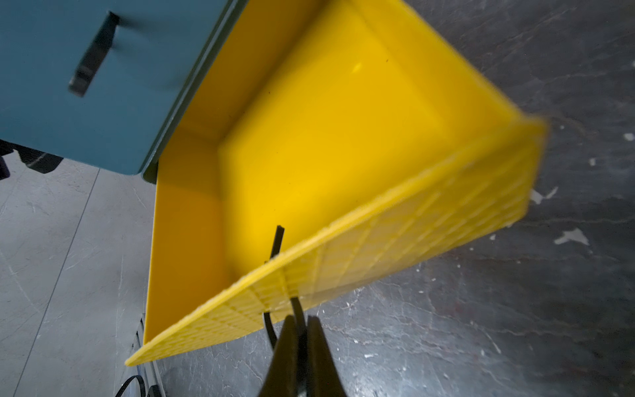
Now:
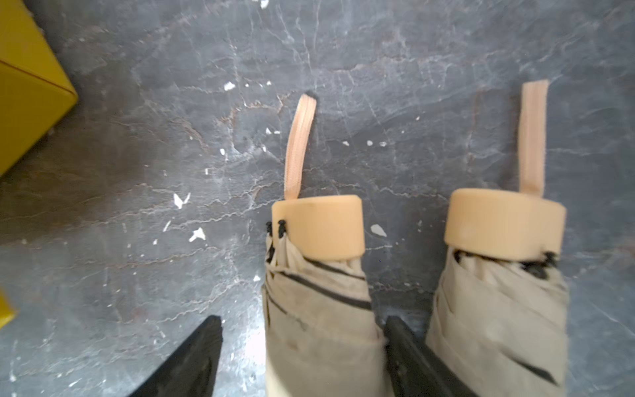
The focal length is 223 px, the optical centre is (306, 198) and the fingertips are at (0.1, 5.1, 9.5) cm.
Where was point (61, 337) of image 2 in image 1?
[363, 307]
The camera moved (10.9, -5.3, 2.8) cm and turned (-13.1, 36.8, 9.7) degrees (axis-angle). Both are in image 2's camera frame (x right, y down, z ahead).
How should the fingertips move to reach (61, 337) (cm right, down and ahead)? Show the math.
Match in image 1: (363, 307)
Lens distortion: small
With the camera's turn undone = (363, 307) rotated by (13.1, -36.8, -9.7) degrees = (228, 252)
Disparity in x = 228 - 61 = 167 px
Pixels from centre = 228 - 306 = -78 px
Depth = (focal length · move right - pixels from centre · move ahead) / disparity = (223 · 10.9 - (-78) · 2.8) / 167 = (2430.7 - (-218.4)) / 167 = 2649.1 / 167 = 15.9 cm
Right of the camera ≈ -17.5 cm
Down from the camera ≈ 9.3 cm
Offset = (right, down, depth) - fingertips = (-17.5, 9.3, 15.9) - (0.1, 5.1, 9.5) = (-17.6, 4.2, 6.4) cm
Is that point where the fingertips would close? no
